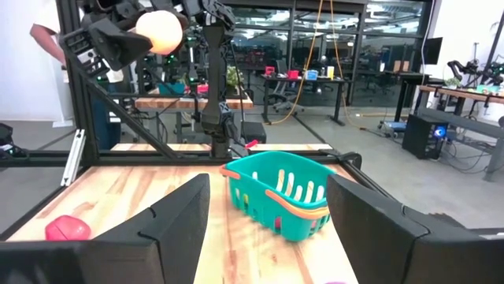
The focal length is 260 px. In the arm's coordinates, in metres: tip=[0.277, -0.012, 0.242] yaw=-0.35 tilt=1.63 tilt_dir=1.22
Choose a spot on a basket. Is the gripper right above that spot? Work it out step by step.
Basket: at (280, 196)
Where the gripper would land: below the picture
Gap right in the picture ≈ 0.045 m
Gap up in the picture ≈ 0.291 m
Picture right, in the arm's axes = (cos(yaw), sin(yaw)) = (cos(-0.35), sin(-0.35)) = (0.939, -0.343)
Picture up, in the arm's axes = (-sin(yaw), cos(yaw)) = (0.343, 0.939)
Move = gap right × picture right + gap up × picture up = 0.045 × (0.939, -0.343) + 0.291 × (0.343, 0.939) = (0.142, 0.258) m
New position = tip + move = (0.277, -0.012) + (0.142, 0.258) = (0.419, 0.246) m
Distance to move = √(0.142² + 0.258²) = 0.294 m
Lined up (within 0.02 m)? 0.294 ≥ 0.02, so no
